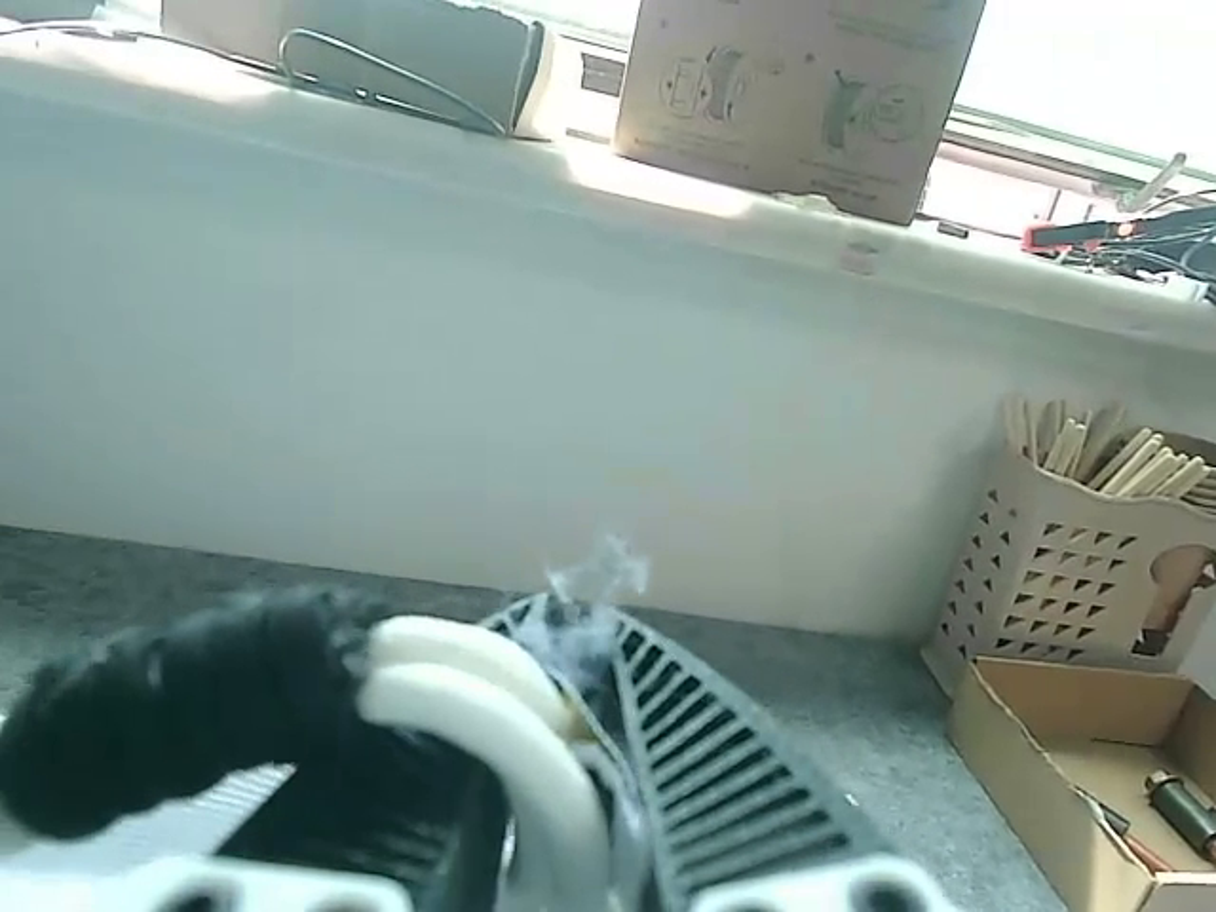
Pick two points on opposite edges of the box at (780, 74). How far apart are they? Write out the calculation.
Actual size ~ 16.9 cm
Edge pixels: (632, 41), (947, 113)
Size in the image = sqrt((947 - 632)**2 + (113 - 41)**2) = 323 px
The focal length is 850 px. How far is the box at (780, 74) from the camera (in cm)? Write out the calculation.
Depth = focal length * actual size / size in the image = 850 * 16.9 / 323 = 44.5 cm
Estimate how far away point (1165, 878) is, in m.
0.349
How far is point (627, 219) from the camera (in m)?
0.427
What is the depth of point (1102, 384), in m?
0.529
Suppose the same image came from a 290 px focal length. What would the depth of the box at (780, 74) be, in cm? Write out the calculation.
Depth = focal length * actual size / size in the image = 290 * 16.9 / 323 = 15.2 cm
